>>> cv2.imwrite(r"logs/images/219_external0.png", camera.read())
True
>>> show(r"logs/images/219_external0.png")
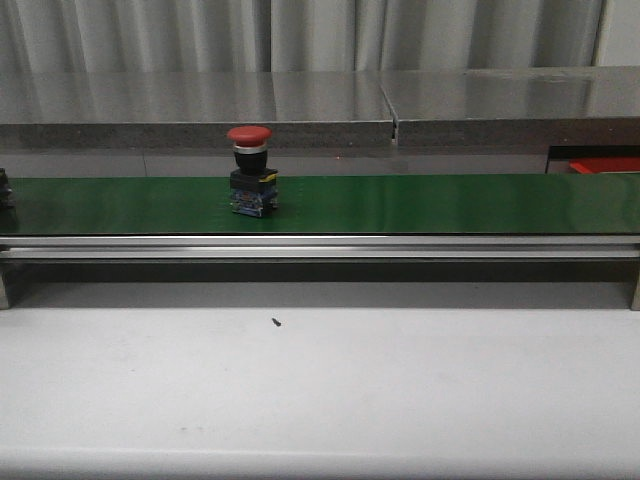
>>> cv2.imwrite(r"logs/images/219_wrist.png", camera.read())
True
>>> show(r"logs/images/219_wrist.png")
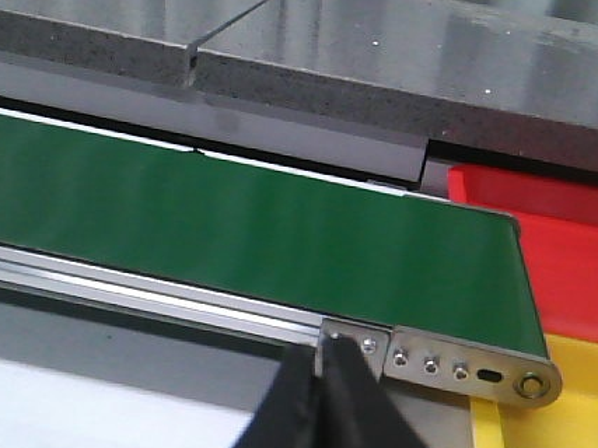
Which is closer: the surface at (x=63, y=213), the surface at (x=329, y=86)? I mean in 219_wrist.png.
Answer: Between the surface at (x=63, y=213) and the surface at (x=329, y=86), the one closer to the camera is the surface at (x=63, y=213).
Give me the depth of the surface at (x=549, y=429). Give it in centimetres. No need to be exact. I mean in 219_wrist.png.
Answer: The depth of the surface at (x=549, y=429) is 38 cm.
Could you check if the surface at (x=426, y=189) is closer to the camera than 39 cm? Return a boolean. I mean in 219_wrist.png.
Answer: False
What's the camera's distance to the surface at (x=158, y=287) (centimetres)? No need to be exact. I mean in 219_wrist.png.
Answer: The surface at (x=158, y=287) has a depth from the camera of 34 cm.
